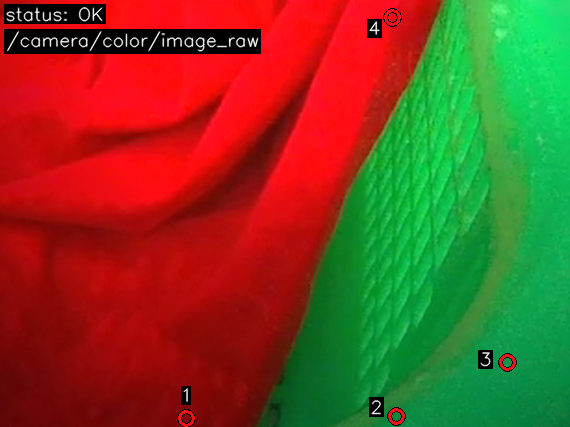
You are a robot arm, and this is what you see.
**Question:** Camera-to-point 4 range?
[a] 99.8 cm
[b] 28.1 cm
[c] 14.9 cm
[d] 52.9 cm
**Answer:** [c] 14.9 cm

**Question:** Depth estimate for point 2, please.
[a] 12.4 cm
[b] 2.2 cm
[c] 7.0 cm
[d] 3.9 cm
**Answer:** [c] 7.0 cm

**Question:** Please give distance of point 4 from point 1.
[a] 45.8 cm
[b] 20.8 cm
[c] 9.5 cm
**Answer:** [c] 9.5 cm

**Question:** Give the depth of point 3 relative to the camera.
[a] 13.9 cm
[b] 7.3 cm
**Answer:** [b] 7.3 cm

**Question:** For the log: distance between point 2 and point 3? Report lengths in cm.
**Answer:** 1.3 cm.

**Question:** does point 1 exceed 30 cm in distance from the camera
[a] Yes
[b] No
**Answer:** [b] No

